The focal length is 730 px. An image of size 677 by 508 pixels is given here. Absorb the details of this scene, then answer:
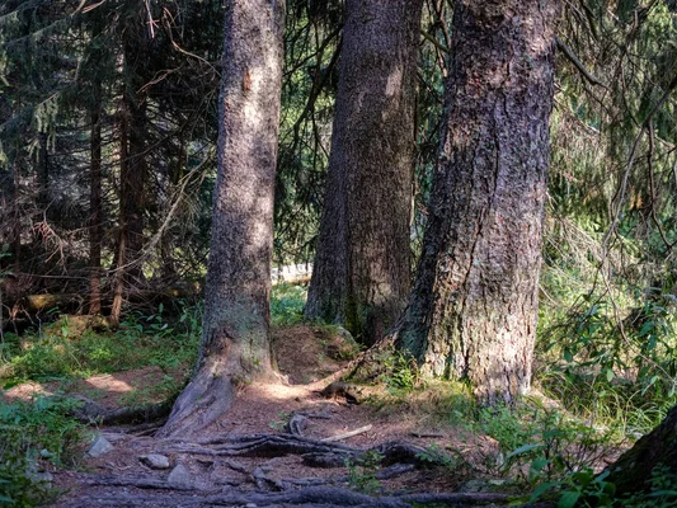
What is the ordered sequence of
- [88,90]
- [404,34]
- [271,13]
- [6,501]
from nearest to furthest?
[6,501]
[271,13]
[404,34]
[88,90]

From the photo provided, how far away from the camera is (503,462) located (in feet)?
14.3

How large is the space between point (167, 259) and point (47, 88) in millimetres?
3210

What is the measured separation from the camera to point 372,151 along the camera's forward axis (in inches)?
345

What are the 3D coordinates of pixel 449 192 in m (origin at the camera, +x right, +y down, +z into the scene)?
(0.90, -0.50, 5.96)

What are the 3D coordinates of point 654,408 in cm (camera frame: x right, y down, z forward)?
(258, 126, 595)

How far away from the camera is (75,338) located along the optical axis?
11397 mm

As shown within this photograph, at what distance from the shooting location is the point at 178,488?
4.69m

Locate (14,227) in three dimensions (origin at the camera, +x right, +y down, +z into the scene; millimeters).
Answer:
(-5354, -431, 12198)

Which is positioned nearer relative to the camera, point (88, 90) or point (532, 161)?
point (532, 161)

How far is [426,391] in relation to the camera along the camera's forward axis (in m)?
5.89

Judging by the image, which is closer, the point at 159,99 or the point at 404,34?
the point at 404,34

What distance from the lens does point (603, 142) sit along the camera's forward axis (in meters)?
9.89

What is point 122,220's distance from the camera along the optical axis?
11975 millimetres

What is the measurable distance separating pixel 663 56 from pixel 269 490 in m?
6.62

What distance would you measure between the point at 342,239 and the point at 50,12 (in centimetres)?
713

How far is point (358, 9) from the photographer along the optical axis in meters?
8.76

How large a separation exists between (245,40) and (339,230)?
8.96 feet

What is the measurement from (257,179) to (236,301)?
119 centimetres

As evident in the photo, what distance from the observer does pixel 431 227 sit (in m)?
6.09

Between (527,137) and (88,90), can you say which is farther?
(88,90)

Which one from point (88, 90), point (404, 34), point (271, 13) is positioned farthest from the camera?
point (88, 90)

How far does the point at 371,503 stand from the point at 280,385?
3533 mm
